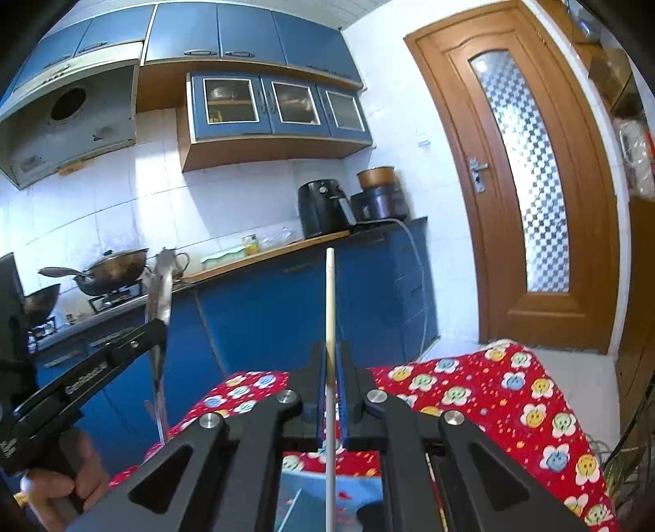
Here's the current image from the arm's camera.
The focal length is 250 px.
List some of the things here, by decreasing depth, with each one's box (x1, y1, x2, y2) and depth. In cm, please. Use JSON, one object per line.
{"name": "copper-colored pot", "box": [357, 166, 396, 189], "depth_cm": 127.0}
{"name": "black air fryer", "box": [298, 179, 356, 239], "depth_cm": 114.7}

